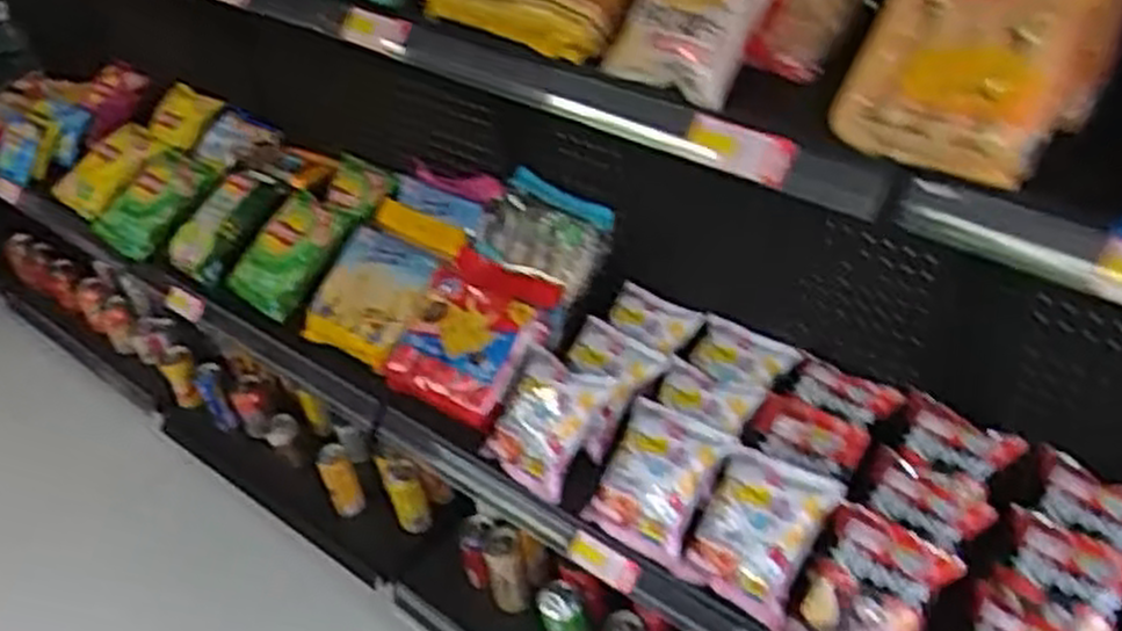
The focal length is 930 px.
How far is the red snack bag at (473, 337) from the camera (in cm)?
133.2
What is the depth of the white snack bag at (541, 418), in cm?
123.4
